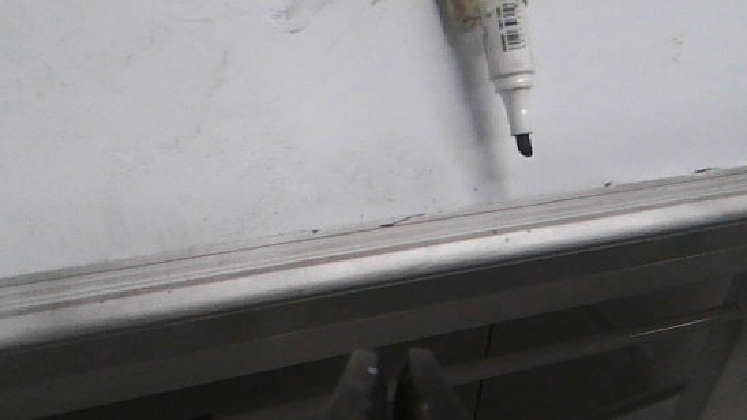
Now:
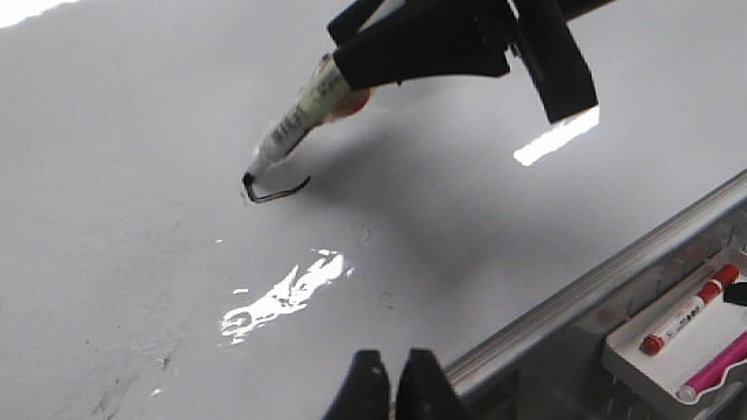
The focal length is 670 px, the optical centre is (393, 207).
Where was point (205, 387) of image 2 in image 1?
[415, 50]
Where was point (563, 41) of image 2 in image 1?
moved
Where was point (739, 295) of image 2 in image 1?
out of view
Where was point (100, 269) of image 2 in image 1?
out of view
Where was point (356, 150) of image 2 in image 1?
out of view
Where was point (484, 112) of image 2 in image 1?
out of view
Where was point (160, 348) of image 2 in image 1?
out of view
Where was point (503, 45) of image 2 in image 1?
moved
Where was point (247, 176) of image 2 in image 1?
out of view
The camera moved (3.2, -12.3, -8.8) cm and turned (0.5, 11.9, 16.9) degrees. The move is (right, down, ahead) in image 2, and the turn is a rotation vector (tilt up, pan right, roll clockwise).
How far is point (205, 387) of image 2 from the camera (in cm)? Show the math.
Same point in image 1: (415, 50)
Lens distortion: small
With the camera's turn undone = (415, 50) rotated by (-0.5, -11.9, -16.9) degrees = (230, 74)
Parallax in y = 74 − 387 = -313 px
Pixels from centre = 74 − 207 = -133 px
Depth = (focal length × move down − pixels from centre × move ahead) ÷ parallax = (670 × (-12.3) − (-133) × (-8.8)) ÷ (-313) = (-8241 − 1170.4) ÷ (-313) = -9411.4 ÷ (-313) = 30.1 cm
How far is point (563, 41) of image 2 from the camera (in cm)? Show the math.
Same point in image 1: it moved, so can't triangulate
Depth by eye ≈ 24.2 cm
